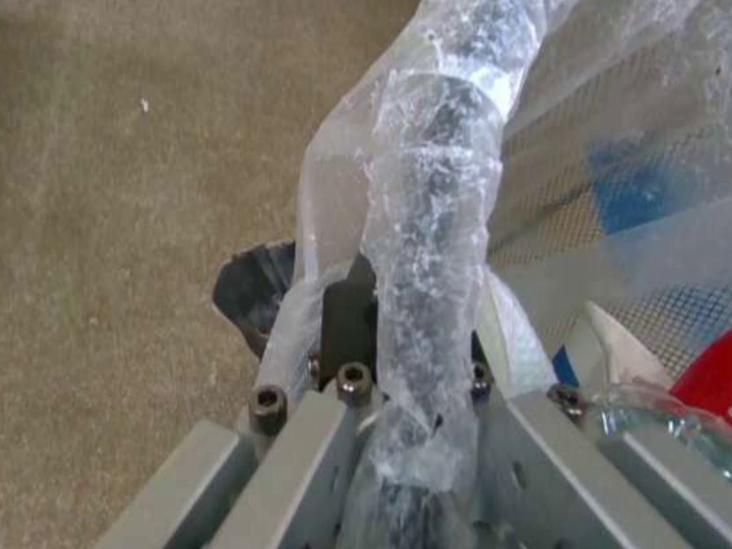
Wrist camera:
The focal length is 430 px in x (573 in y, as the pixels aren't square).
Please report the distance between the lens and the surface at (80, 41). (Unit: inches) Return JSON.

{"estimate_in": 22.3}

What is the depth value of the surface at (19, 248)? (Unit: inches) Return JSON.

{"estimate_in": 16.3}

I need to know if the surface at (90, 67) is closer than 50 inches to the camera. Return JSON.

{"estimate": true}

